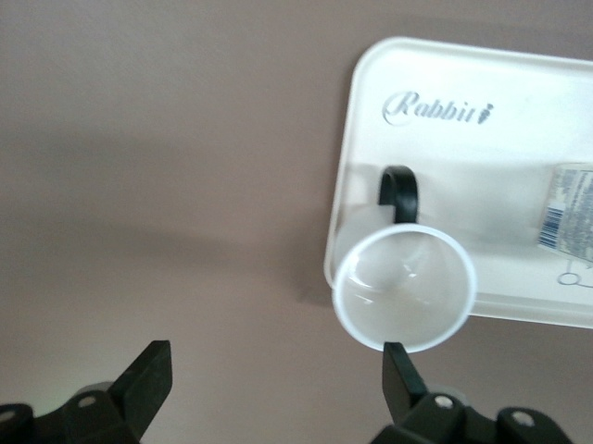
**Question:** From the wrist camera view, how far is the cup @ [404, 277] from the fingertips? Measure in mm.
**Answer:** 193 millimetres

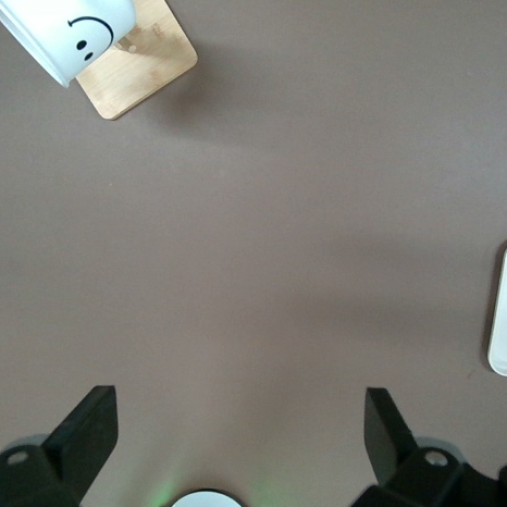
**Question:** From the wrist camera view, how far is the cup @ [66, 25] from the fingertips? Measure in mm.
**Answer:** 305 millimetres

